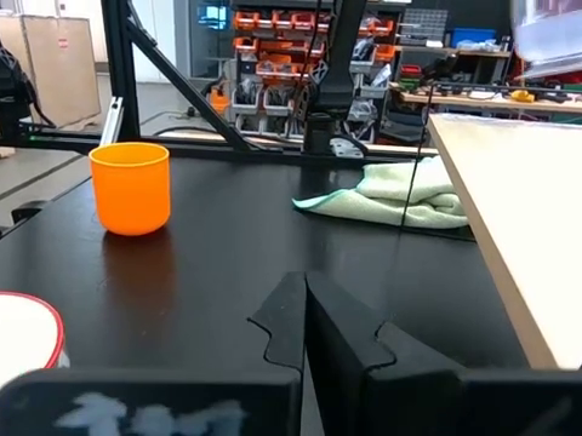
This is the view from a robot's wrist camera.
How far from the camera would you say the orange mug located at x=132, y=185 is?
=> 16.0 in
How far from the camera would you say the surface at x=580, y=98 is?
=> 94.3 in
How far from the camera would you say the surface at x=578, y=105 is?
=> 86.2 in
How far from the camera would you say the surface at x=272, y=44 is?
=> 92.9 in
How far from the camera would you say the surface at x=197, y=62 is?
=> 187.9 in
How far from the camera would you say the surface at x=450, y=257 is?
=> 18.1 in
